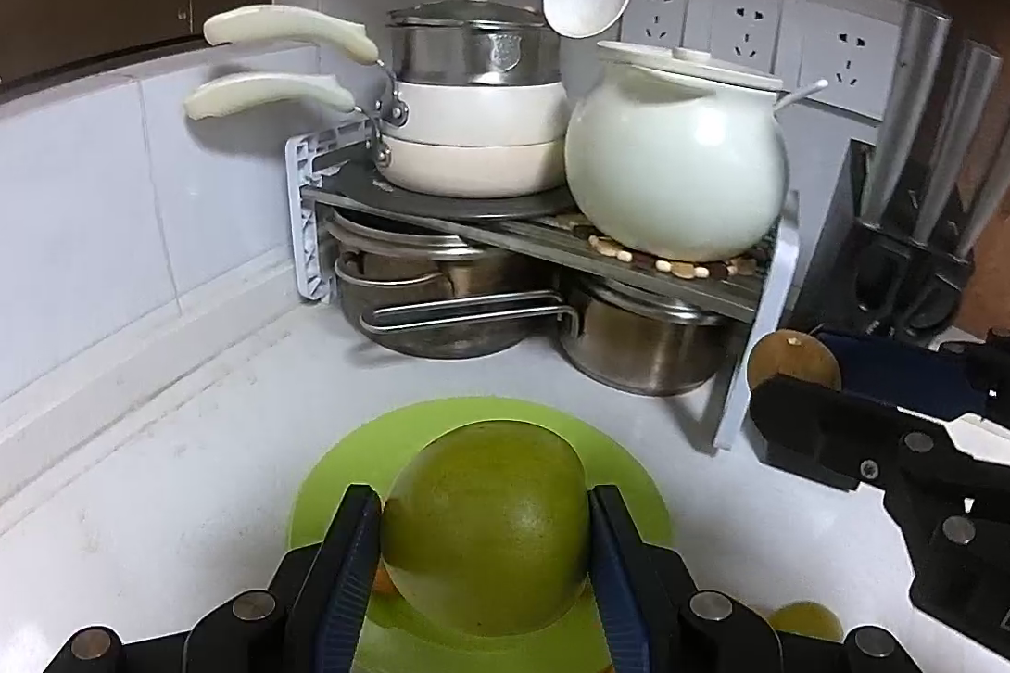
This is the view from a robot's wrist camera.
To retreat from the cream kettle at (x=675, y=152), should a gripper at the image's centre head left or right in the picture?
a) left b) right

a

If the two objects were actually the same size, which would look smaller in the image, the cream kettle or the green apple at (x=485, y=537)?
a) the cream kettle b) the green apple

a

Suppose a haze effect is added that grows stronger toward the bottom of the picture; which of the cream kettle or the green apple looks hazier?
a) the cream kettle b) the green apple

b

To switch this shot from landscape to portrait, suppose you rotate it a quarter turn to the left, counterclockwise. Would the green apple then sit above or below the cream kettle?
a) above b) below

b

